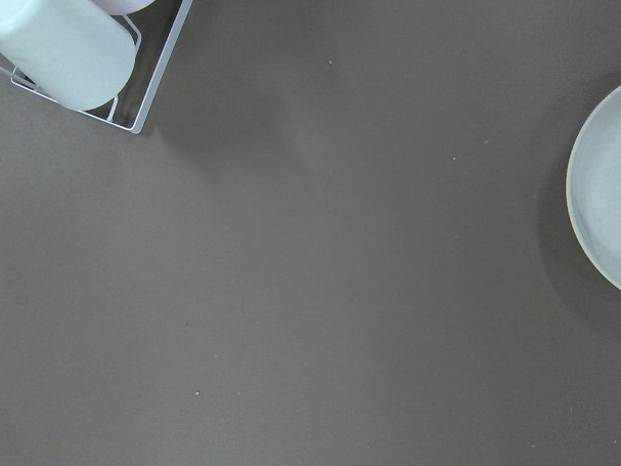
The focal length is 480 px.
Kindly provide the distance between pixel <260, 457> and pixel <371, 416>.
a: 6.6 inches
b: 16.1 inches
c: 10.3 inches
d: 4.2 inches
d
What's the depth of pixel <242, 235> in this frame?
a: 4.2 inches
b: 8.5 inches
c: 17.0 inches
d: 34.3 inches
c
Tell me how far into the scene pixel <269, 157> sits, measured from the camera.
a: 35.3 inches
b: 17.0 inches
b
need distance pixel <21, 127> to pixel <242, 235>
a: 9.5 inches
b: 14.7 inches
a
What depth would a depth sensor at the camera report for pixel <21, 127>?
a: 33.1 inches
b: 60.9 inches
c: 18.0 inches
c
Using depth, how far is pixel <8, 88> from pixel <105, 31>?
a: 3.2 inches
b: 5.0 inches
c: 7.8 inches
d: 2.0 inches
c
